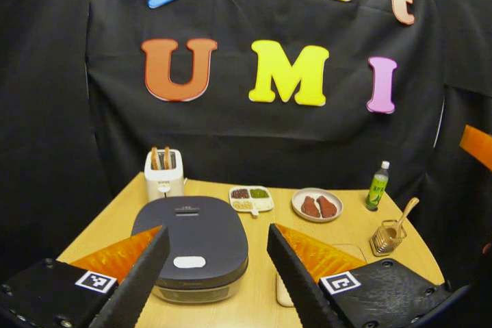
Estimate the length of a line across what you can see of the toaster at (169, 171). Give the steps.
Real size ~ 11.7 cm
Endpoints: (144, 175), (183, 169)
Size in pixels = sqrt((183 - 144)**2 + (175 - 169)**2) = 39 px
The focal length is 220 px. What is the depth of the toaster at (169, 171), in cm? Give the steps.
Distance from the camera = focal length * real size / size in pixels = 220 * 11.7 / 39 = 66.0 cm
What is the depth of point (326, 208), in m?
0.673
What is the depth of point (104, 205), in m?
0.951
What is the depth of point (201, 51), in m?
0.820
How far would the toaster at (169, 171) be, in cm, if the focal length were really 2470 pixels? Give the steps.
Distance from the camera = focal length * real size / size in pixels = 2470 * 11.7 / 39 = 741.0 cm
